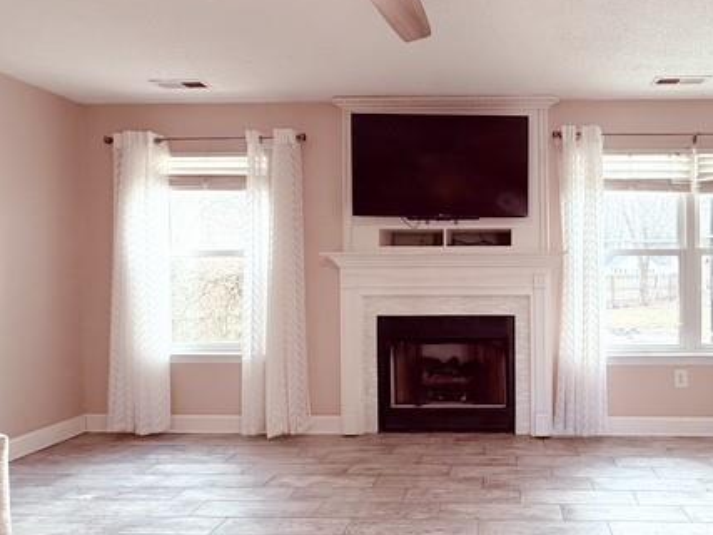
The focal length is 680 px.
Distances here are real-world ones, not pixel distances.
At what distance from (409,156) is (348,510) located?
8.75ft

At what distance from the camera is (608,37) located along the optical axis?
3.71 metres

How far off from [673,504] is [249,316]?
318 centimetres

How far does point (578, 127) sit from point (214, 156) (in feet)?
9.14

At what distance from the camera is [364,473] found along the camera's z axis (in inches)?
163

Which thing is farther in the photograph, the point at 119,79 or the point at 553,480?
the point at 119,79

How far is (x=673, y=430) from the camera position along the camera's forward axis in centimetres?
486

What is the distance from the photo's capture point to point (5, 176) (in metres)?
4.81

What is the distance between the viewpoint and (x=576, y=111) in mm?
5083

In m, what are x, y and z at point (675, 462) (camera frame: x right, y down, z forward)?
(2.04, 1.24, 4.14)

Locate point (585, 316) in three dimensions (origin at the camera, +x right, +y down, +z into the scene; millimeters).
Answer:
(1671, 359, 4854)

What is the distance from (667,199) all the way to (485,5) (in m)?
2.56

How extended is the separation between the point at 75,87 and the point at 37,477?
2650mm

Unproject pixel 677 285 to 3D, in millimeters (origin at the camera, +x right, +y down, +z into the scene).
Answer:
(2450, 131, 5024)

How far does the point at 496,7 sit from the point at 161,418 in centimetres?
382

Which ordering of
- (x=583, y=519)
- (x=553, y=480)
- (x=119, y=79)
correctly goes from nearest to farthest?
(x=583, y=519)
(x=553, y=480)
(x=119, y=79)

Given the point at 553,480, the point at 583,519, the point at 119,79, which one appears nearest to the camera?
the point at 583,519

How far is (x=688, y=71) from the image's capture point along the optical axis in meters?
4.24

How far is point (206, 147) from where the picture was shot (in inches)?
217

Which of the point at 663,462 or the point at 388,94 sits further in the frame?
the point at 388,94

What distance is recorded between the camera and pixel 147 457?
4.71 metres

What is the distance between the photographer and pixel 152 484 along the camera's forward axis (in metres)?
4.10

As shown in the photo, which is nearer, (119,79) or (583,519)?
(583,519)
